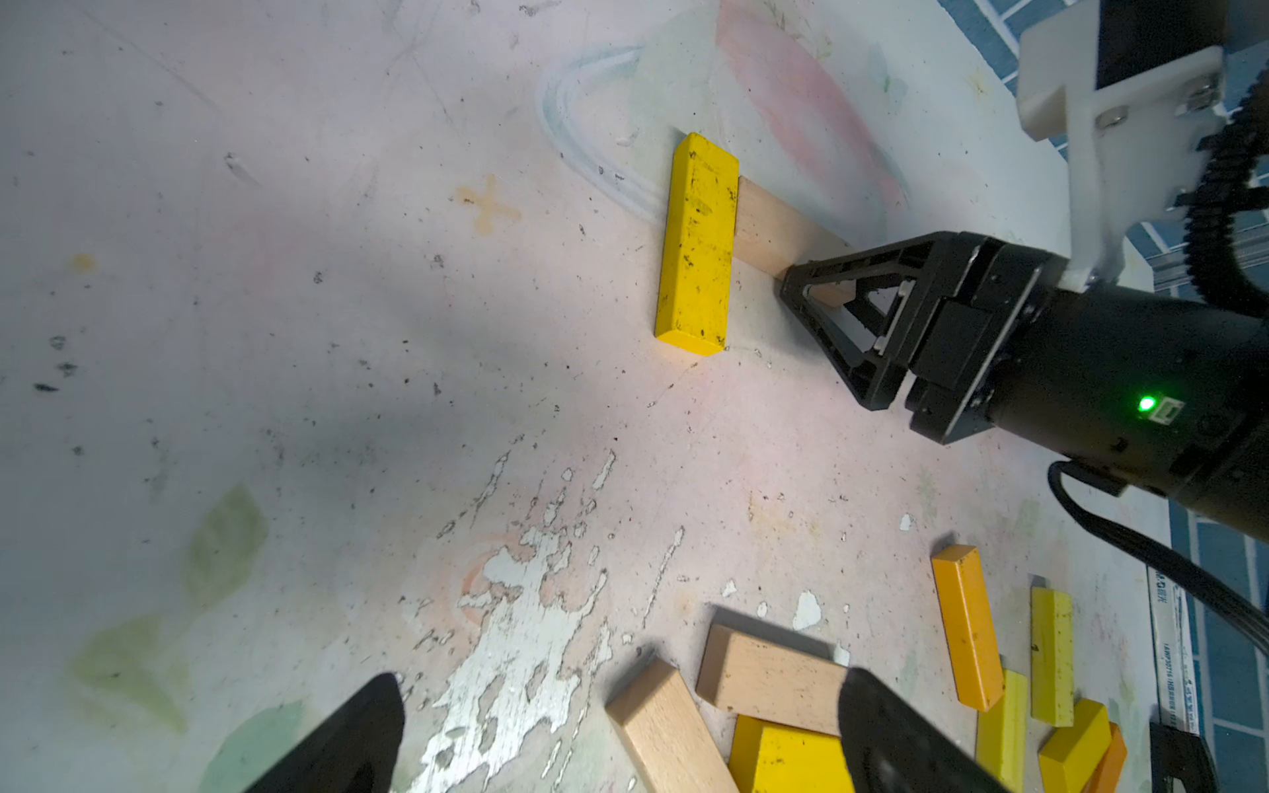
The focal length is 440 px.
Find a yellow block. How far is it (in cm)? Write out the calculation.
Position in the image: (694, 260)
Edge pixels: (689, 351), (706, 140)
Span in the image = √((706 - 689)² + (351 - 140)²) = 212 px
Actual span ≈ 9.6 cm
Distance = focal length × actual span / span in the image = 440 × 9.6 / 212 = 19.9 cm
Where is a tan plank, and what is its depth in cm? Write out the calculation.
Position in the image: (654, 714)
Edge pixels: (632, 759), (703, 721)
Span in the image = √((703 - 632)² + (759 - 721)²) = 81 px
Actual span ≈ 3.2 cm
Distance = focal length × actual span / span in the image = 440 × 3.2 / 81 = 17.4 cm
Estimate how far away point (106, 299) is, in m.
0.117
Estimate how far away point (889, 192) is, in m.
0.304
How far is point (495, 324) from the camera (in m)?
0.165
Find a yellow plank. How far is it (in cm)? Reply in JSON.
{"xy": [1051, 604], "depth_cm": 33.4}
